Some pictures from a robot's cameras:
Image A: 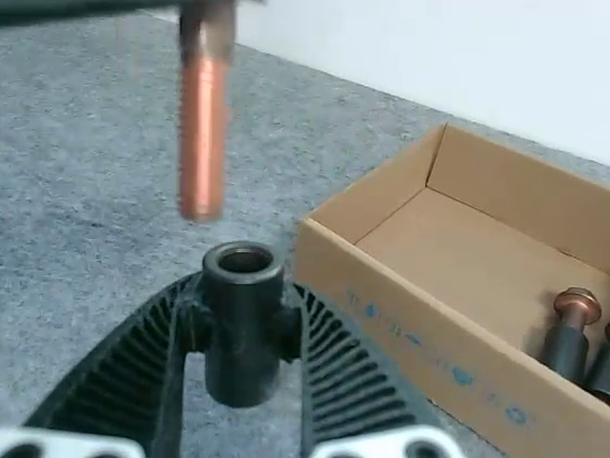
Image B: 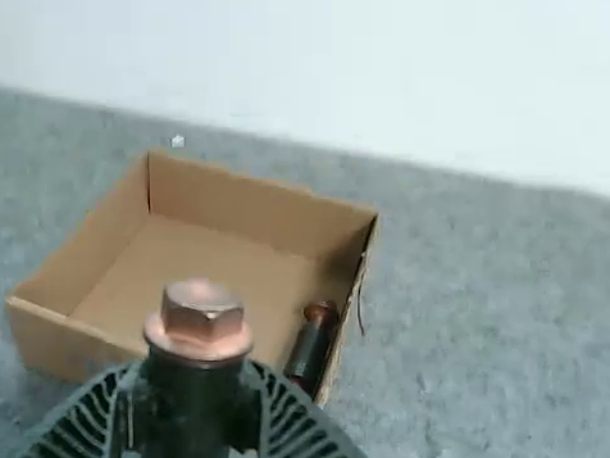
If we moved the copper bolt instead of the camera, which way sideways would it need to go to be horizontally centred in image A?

right

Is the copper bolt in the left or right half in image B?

left

